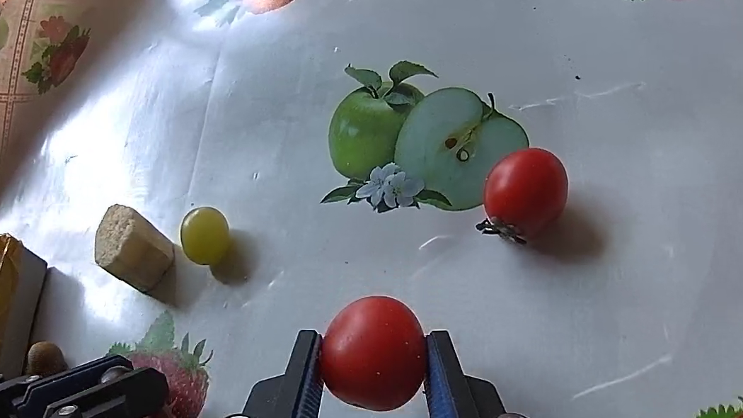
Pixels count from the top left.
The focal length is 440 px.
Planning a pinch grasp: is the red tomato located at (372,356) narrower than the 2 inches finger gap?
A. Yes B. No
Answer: A. Yes
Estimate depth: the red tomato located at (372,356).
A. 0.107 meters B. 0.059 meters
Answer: A. 0.107 meters
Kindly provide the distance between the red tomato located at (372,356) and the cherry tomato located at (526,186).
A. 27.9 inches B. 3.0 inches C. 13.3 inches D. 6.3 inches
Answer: B. 3.0 inches
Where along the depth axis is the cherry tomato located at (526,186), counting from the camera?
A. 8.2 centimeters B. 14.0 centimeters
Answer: B. 14.0 centimeters
